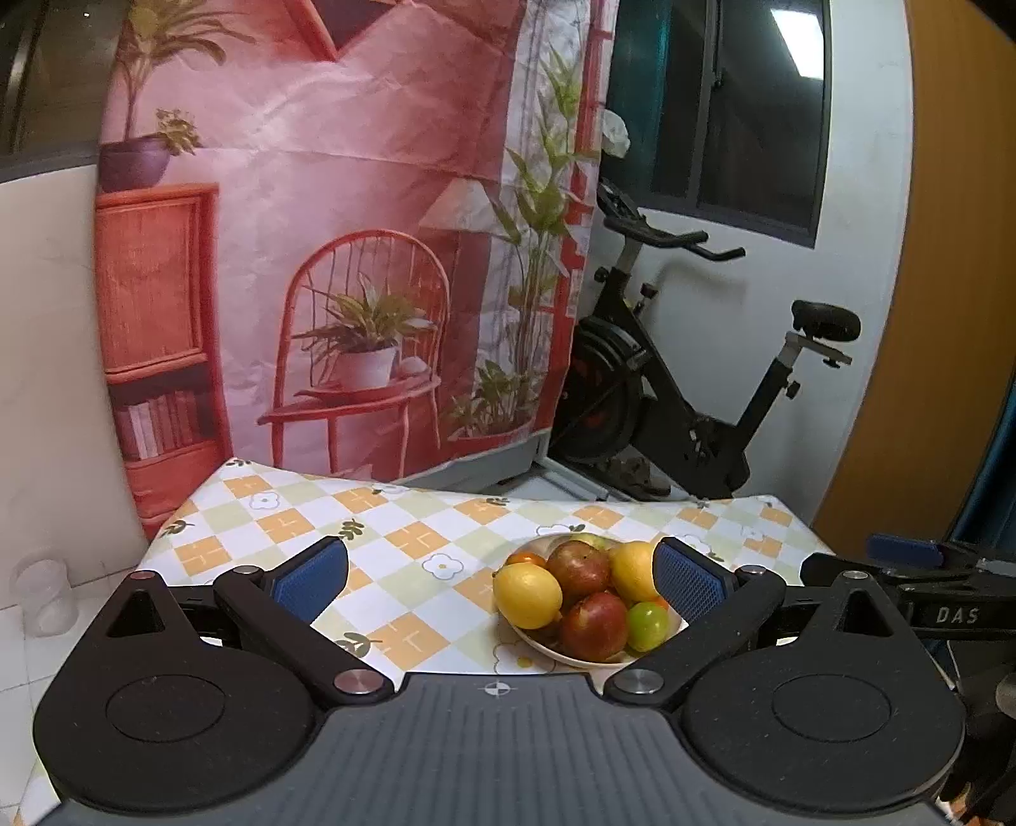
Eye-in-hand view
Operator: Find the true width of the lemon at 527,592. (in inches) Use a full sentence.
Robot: To grasp the lemon at 527,592, the gripper must open about 2.3 in.
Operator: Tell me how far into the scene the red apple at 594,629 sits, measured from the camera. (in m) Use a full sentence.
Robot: The distance between the lens and the red apple at 594,629 is 0.369 m.
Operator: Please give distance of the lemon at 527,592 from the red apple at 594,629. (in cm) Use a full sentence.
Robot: distance from the lemon at 527,592 to the red apple at 594,629 is roughly 6.6 cm
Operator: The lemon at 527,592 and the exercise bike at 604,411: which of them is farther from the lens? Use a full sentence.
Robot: Comparing the exercise bike at 604,411 and the lemon at 527,592, the more distant object is the exercise bike.
